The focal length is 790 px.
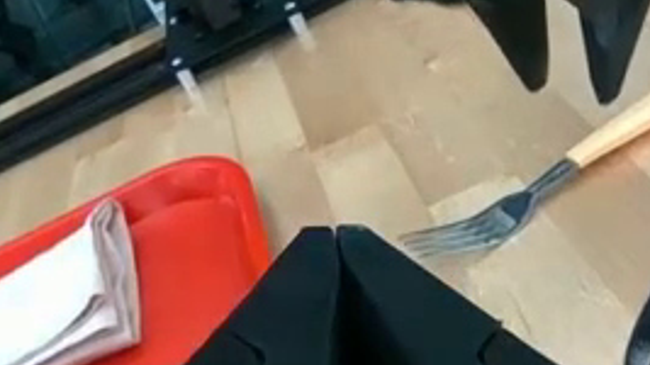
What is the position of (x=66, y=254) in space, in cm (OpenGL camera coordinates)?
(-16.5, -4.6, -49.2)

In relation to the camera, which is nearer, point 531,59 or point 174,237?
point 531,59

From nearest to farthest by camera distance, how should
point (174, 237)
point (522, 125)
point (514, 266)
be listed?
point (514, 266) → point (522, 125) → point (174, 237)

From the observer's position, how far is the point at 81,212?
52.2 cm

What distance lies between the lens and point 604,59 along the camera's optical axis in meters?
0.341

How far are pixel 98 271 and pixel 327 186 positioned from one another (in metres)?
0.142

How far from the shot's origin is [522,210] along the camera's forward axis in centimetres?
38.8

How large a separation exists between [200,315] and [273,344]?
356 mm

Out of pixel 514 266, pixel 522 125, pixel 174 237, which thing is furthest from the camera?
pixel 174 237

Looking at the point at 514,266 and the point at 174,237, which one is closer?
the point at 514,266

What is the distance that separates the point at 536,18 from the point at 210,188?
0.228 meters

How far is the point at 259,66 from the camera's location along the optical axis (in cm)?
63.8

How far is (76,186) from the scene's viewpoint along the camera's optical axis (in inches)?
23.75

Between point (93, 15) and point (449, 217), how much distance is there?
317.8 cm

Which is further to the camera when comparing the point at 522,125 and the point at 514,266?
the point at 522,125

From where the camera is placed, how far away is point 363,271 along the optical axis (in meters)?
0.092

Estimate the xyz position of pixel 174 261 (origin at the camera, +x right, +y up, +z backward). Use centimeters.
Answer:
(-9.1, -4.7, -46.8)

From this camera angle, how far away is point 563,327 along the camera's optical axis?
1.079 ft

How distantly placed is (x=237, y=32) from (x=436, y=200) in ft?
1.016

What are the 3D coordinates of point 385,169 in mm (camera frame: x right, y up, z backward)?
(33, 8, -461)

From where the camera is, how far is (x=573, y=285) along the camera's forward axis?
34.4 cm

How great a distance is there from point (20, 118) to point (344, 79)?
34.7 cm

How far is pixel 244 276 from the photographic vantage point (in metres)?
0.431
